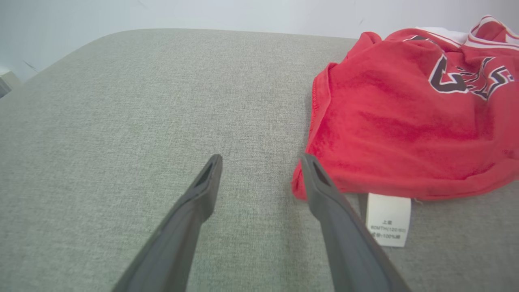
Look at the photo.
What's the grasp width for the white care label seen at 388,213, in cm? 2.9 cm
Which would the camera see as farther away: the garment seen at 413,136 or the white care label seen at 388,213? the garment
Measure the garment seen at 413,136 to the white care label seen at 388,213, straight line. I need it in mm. 74 mm
